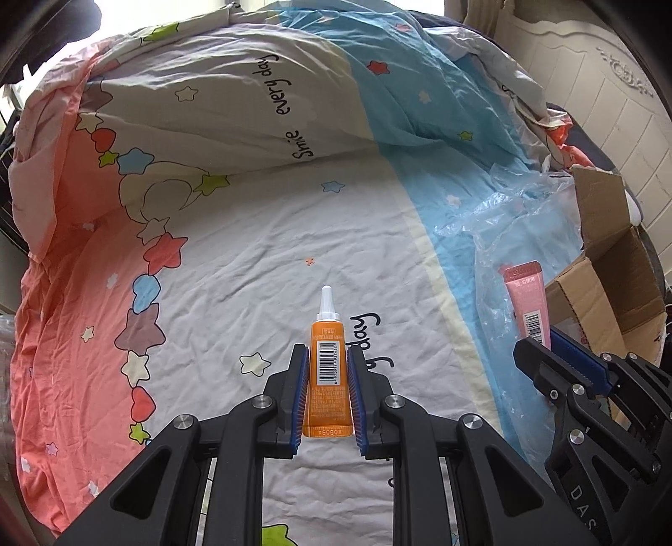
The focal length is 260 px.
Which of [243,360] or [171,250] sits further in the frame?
[171,250]

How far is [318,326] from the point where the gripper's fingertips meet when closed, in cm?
1.8

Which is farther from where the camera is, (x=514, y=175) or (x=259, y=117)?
(x=514, y=175)

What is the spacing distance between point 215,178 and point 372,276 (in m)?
0.33

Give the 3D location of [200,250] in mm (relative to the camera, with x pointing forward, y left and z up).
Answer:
(341, 182, 53)

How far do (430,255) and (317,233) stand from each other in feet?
0.52

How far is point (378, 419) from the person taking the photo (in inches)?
2.92

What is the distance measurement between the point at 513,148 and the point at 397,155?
274 mm

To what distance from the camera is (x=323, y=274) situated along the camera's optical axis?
32.0 centimetres

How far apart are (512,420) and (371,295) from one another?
0.24 metres

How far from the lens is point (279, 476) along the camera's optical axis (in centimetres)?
21.8

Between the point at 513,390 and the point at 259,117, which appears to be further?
the point at 259,117

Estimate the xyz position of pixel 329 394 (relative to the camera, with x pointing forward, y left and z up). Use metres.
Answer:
(0.104, -0.001, -0.046)

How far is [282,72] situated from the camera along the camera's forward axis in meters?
0.28

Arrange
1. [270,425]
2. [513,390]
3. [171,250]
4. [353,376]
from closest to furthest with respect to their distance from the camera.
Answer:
[270,425] < [353,376] < [513,390] < [171,250]

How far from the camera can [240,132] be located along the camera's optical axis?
32.3cm

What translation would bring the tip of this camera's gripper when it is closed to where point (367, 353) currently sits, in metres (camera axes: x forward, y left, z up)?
(0.145, -0.046, -0.038)

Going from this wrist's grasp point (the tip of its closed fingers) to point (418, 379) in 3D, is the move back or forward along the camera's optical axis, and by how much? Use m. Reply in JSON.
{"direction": "forward", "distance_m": 0.131}

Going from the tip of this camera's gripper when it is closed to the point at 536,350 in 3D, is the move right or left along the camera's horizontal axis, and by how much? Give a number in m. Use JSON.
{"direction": "right", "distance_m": 0.104}

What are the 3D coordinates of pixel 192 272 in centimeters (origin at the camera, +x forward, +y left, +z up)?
(32.6, 18.5, 2.0)

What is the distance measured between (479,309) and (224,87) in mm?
461

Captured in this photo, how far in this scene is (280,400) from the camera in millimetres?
82

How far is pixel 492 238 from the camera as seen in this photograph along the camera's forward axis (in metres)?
0.32

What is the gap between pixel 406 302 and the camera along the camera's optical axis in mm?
302

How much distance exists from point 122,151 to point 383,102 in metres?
0.43

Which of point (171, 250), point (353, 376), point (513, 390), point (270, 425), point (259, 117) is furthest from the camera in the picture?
point (171, 250)

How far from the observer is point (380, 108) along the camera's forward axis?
33.6 cm
